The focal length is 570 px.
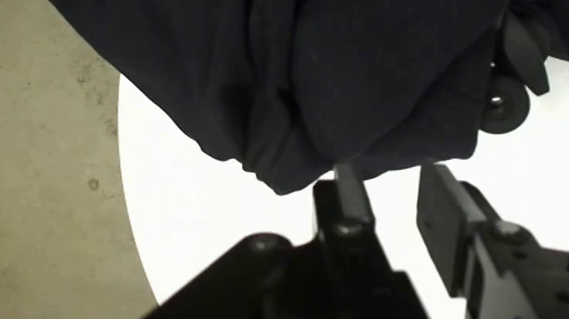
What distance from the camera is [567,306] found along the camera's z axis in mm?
97

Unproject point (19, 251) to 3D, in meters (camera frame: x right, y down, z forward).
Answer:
(-0.774, 0.270, 1.680)

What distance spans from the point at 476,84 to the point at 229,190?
39.8 centimetres

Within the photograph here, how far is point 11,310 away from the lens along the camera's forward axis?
176.1 centimetres

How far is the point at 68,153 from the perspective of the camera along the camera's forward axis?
152.1cm

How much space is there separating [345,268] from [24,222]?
5.621 ft

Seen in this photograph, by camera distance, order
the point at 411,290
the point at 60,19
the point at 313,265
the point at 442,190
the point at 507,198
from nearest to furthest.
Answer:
the point at 411,290 → the point at 313,265 → the point at 442,190 → the point at 507,198 → the point at 60,19

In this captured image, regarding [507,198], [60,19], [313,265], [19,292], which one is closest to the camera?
[313,265]

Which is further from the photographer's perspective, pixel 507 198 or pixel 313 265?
pixel 507 198

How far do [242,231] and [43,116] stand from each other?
3.617 ft

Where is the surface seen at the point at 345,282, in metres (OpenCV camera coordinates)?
(0.011, 0.023, 0.106)

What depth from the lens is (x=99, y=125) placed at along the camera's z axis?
146.1cm

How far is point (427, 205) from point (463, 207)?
0.076ft

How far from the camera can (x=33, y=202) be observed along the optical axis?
160.7cm

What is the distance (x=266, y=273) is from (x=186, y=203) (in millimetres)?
506

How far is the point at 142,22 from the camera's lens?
251 mm

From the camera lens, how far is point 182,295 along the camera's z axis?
10.4 centimetres

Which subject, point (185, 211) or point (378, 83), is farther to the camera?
point (185, 211)

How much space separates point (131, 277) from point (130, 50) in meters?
1.43

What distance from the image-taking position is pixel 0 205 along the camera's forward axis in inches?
64.78

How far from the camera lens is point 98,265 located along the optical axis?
1.61 metres

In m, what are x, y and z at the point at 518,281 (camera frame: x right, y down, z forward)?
(0.043, 0.022, 0.105)
